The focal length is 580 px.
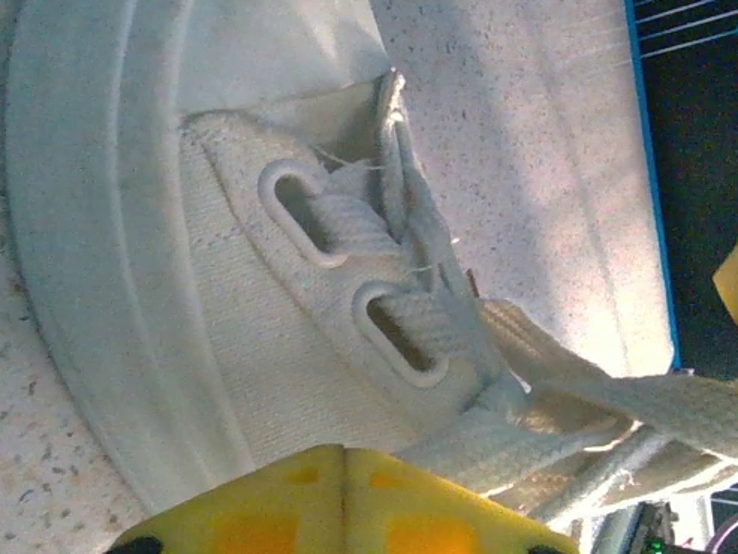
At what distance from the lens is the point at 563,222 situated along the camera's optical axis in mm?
390

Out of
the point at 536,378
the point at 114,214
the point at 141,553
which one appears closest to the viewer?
the point at 141,553

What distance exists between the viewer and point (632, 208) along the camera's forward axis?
1.787ft

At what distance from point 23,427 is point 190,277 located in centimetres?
5.2

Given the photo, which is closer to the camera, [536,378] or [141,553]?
[141,553]

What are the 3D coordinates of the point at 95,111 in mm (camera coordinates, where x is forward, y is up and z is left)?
(101, 30, 49)

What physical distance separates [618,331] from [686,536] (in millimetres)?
249

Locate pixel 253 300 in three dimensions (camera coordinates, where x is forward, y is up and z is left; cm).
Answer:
(11.0, -0.4, 2.2)

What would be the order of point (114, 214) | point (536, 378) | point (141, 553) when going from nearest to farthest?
point (141, 553) → point (114, 214) → point (536, 378)

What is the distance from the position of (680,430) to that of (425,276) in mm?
53

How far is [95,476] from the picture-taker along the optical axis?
129 millimetres

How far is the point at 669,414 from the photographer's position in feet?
0.315

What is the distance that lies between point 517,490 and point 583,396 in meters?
0.021

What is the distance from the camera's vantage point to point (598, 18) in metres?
0.496

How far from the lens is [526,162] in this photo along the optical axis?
1.131ft

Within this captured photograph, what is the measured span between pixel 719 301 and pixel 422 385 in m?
0.675

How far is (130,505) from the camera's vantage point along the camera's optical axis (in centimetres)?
13.6

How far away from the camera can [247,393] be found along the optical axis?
110mm

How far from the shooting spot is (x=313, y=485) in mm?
78

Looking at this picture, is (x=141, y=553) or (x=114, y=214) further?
(x=114, y=214)

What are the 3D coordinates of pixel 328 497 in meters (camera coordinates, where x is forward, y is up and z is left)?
(0.074, -0.028, 0.005)

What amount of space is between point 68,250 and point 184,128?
33 millimetres
